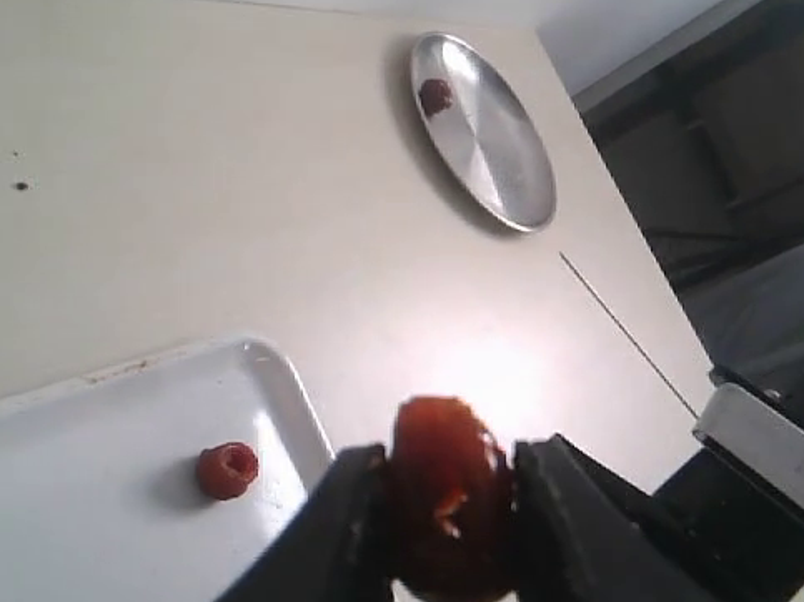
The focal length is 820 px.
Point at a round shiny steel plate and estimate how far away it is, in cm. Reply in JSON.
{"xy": [478, 123], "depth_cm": 76.2}
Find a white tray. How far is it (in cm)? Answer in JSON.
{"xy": [70, 546], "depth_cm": 32.5}
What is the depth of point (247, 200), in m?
0.485
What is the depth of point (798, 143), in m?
3.226
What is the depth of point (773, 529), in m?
0.312
